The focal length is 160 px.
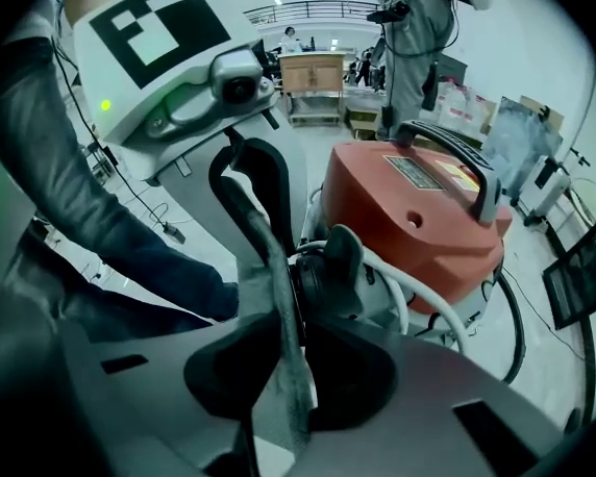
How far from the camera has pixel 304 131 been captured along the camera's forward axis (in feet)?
4.708

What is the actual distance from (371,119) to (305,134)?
751 mm

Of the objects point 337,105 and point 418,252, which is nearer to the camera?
point 418,252

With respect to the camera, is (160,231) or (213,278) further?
(160,231)

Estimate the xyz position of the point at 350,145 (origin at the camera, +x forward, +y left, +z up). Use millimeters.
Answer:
(158, -60, 106)

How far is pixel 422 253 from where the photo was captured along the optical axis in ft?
0.297

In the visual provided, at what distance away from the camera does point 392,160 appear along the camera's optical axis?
0.140m

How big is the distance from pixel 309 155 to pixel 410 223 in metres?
1.208

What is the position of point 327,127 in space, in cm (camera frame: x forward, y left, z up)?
(147.8, -32.9, 120.6)

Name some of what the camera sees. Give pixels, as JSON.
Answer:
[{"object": "grey dust bag", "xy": [287, 327]}, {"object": "white hose", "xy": [436, 298]}]

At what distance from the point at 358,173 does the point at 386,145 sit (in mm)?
98

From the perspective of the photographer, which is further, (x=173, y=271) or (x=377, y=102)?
(x=377, y=102)

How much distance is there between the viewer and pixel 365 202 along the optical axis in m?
0.110

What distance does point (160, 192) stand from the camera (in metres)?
1.034

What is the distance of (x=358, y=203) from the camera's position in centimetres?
11.6

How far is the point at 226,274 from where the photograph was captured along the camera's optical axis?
603 mm

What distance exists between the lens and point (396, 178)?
0.120 m

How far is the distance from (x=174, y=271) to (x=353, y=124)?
1.797 metres
